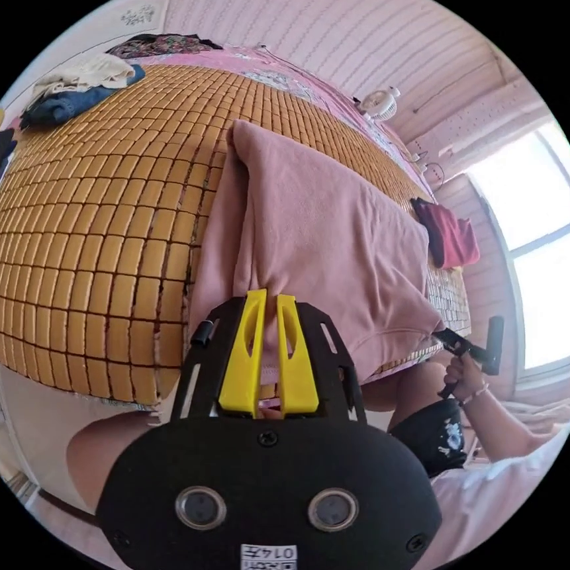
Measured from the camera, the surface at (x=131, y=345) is 13.3 cm away.
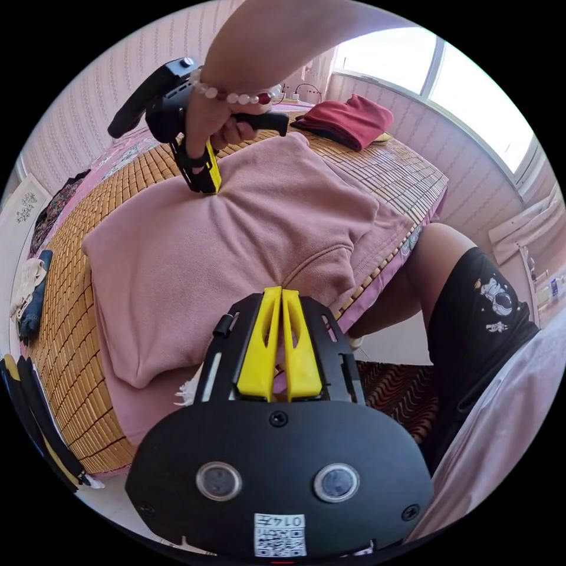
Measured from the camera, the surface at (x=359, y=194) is 21.8 cm away.
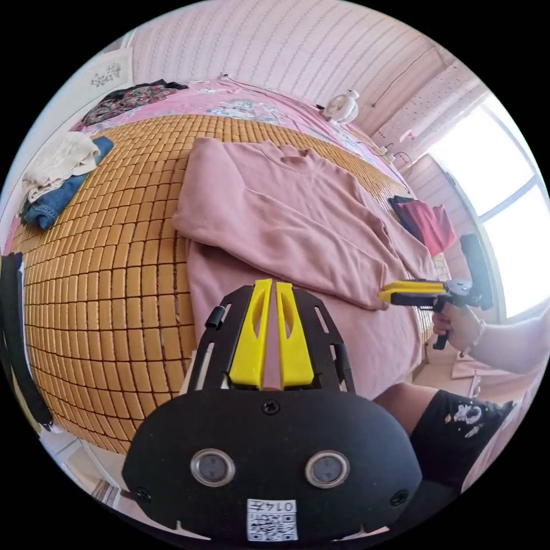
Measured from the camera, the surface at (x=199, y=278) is 20.0 cm away.
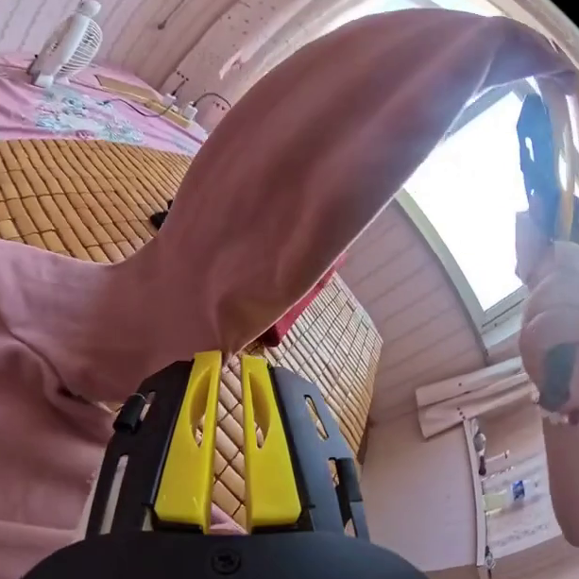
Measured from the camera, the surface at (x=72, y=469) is 12.4 cm away.
